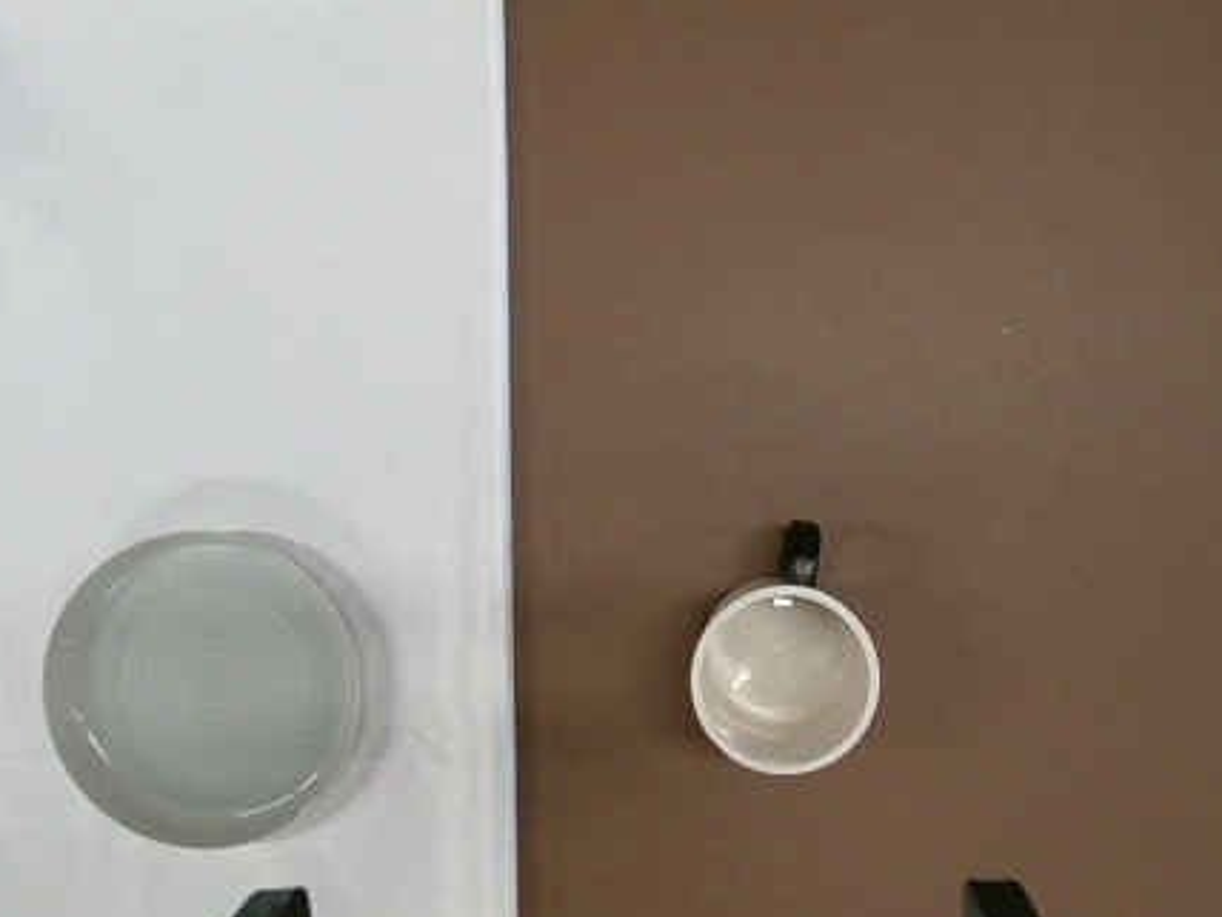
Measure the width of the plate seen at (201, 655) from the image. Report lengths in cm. Approximately 18.4cm
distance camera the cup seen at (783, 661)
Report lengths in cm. Approximately 63.5cm
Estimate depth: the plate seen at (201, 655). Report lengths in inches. Approximately 25.4in
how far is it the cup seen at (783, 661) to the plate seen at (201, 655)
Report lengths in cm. Approximately 34.1cm
